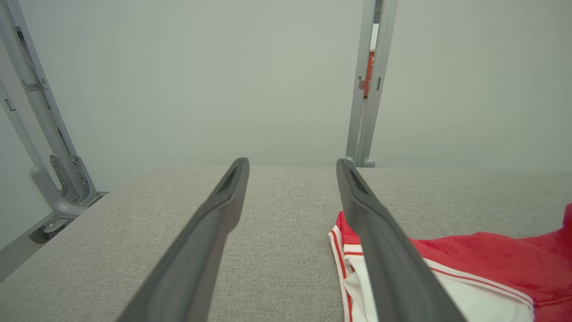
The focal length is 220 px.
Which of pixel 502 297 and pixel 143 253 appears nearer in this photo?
pixel 502 297

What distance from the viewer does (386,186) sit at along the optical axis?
36.0 centimetres

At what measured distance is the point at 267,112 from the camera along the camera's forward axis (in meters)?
0.683

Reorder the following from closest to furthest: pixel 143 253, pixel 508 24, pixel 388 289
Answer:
pixel 388 289, pixel 143 253, pixel 508 24

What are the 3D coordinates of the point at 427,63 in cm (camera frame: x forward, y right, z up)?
(58.8, 39.0, 24.9)

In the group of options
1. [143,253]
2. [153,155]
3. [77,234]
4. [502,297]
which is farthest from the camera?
[153,155]

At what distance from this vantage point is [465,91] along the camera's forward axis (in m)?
0.612

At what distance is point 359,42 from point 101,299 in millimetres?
699

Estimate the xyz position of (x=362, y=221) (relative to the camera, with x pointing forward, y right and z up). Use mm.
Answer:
(81, 28, -25)

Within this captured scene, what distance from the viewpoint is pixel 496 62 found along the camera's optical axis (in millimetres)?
573

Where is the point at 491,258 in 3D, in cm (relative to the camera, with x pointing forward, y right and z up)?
(20.3, 20.1, -10.2)

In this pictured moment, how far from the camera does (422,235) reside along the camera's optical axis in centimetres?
26.0

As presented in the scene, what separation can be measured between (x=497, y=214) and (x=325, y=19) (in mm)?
549

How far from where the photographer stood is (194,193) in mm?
353

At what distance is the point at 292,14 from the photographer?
564 millimetres

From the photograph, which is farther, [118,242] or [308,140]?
[308,140]

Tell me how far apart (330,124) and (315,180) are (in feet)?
1.154

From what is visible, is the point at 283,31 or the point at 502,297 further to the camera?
the point at 283,31

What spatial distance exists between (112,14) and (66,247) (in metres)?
0.622

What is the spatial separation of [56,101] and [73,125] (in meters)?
0.090

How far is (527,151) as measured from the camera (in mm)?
682

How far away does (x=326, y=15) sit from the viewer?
1.839 ft

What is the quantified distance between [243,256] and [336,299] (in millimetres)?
105
